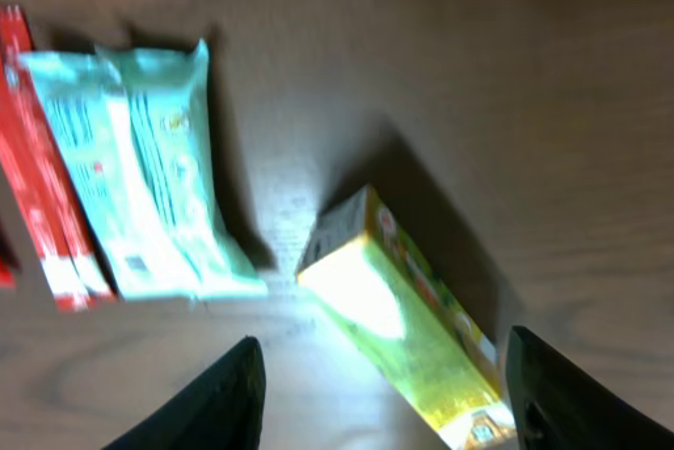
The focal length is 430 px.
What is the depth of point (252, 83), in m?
0.199
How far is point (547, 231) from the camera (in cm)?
22.6
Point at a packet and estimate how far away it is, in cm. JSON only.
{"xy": [123, 97], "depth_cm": 17.8}
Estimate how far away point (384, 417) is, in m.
0.284
